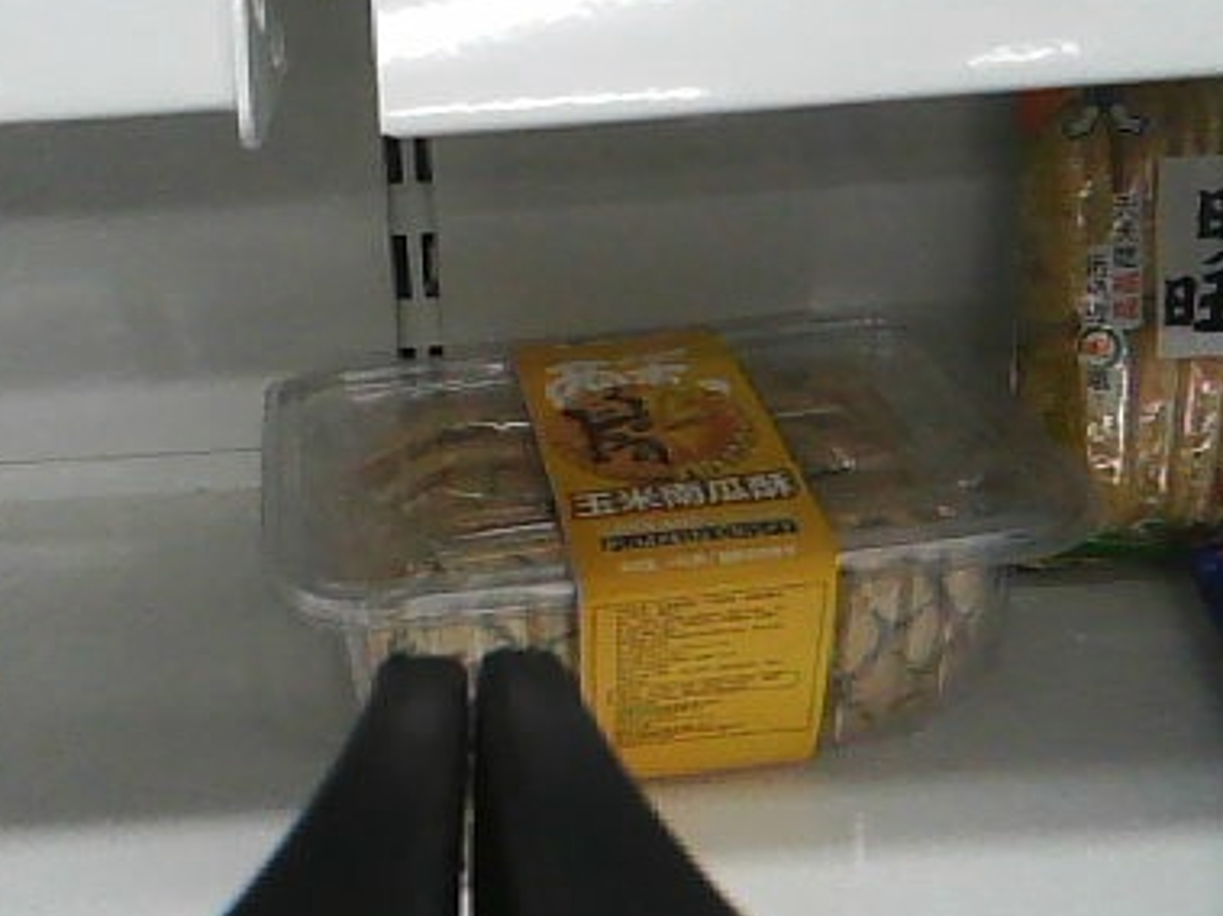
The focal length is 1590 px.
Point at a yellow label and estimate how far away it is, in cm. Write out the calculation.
Position in the image: (701, 537)
Edge pixels: (575, 571), (821, 519)
Size in pixels = sqrt((821 - 575)^2 + (571 - 519)^2) = 251 px
Actual size ≈ 7.1 cm
Depth = focal length * actual size / size in pixels = 1590 * 7.1 / 251 = 45.0 cm
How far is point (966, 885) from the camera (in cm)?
44.1
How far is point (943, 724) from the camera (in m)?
0.503
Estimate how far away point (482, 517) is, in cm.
46.5
